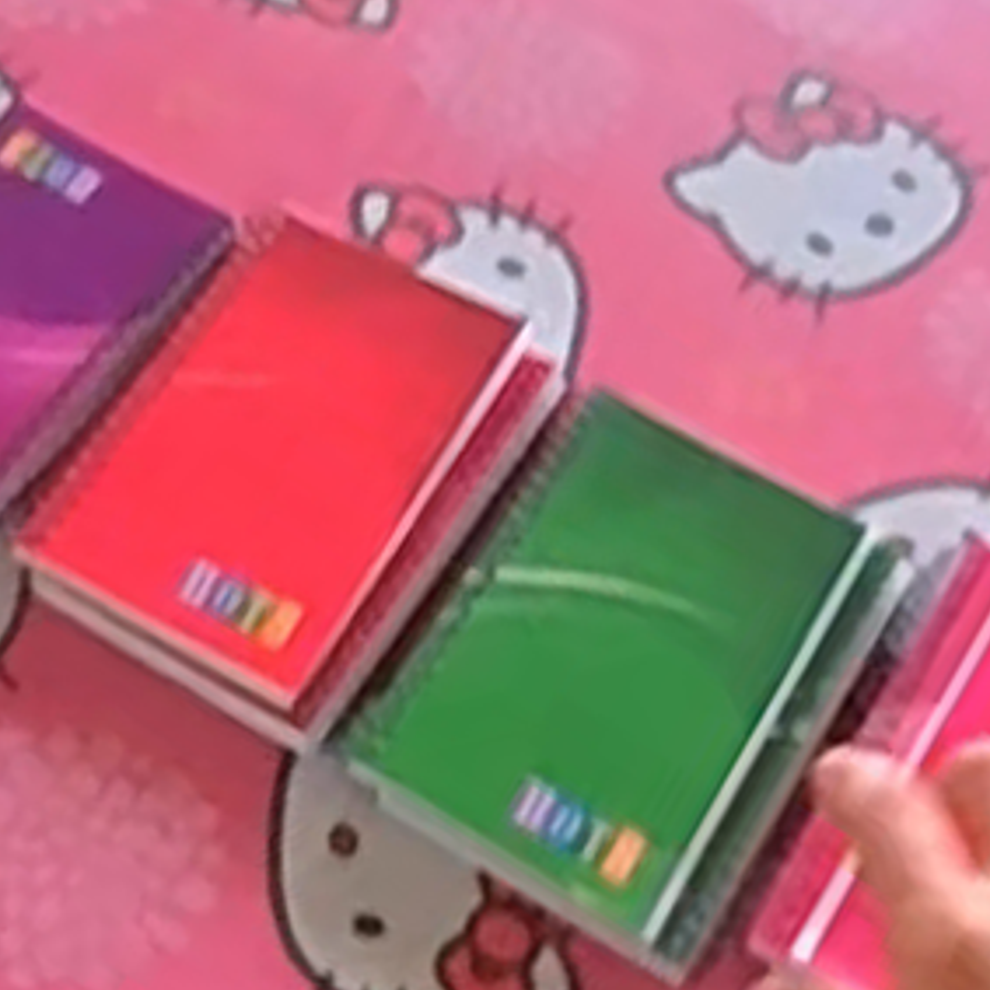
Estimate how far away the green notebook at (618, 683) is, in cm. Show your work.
Edges: (750, 465), (506, 885)
Actual size ≈ 12.1 cm
Apparent size = √((750 - 506)² + (885 - 465)²) = 486 px
Focal length ≈ 2290 px
Distance = focal length · actual size / apparent size = 2290 · 12.1 / 486 = 57.0 cm
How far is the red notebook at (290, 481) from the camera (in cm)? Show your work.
Edges: (429, 276), (151, 669)
Actual size ≈ 12.6 cm
Apparent size = √((429 - 151)² + (669 - 276)²) = 481 px
Distance = focal length · actual size / apparent size = 2290 · 12.6 / 481 = 60.0 cm
